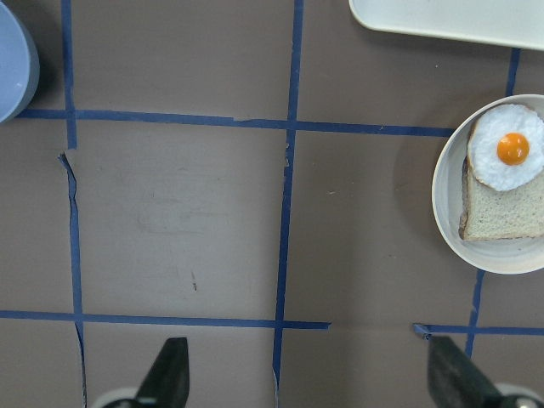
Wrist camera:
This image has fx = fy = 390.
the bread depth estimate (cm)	44.2
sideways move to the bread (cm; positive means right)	23.4
